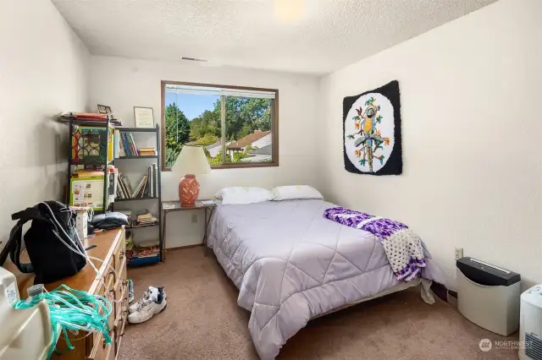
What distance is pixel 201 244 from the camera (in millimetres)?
3756

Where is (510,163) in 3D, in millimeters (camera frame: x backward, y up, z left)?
(-2094, 122, -1765)

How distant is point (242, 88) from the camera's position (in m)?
3.86

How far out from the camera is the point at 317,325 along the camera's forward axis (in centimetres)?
209

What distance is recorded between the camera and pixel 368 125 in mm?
3354

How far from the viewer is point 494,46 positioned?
2.16 metres

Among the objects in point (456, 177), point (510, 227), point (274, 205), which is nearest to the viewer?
point (510, 227)

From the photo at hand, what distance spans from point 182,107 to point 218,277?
2.19 metres

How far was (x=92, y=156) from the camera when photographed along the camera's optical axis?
2.22 meters

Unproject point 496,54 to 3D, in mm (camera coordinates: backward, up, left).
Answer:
(-2143, 949, -1704)

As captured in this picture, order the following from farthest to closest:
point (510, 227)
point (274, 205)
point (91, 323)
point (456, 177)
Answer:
1. point (274, 205)
2. point (456, 177)
3. point (510, 227)
4. point (91, 323)

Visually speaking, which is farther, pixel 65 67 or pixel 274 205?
pixel 274 205

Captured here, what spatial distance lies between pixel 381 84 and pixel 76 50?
3.12m

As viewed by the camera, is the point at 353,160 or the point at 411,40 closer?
the point at 411,40

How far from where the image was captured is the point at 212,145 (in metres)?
3.89

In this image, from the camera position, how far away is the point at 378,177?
3303mm

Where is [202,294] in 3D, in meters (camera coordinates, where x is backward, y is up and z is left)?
(-2.53, -1.02, 0.61)

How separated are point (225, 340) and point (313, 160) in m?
2.98

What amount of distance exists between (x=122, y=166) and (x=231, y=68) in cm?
185

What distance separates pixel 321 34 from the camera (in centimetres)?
267

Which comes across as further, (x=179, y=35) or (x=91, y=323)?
(x=179, y=35)

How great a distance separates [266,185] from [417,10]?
104 inches

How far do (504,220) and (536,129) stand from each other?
0.68 meters
